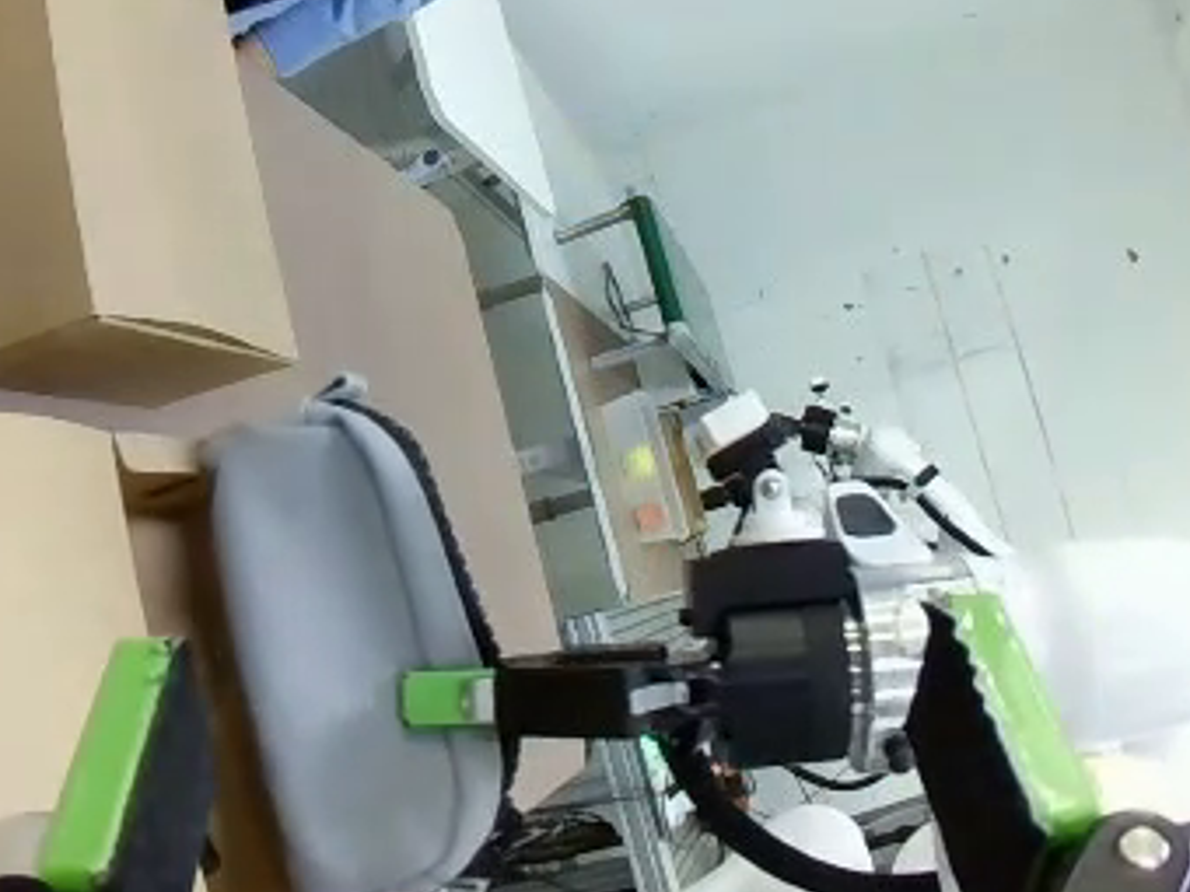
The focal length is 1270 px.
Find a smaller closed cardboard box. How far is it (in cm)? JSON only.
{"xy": [68, 110], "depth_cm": 47.3}
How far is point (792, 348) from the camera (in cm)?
364.5
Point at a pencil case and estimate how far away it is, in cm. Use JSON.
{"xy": [334, 652], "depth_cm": 49.3}
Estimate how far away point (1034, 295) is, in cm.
346.9
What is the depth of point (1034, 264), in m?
3.486
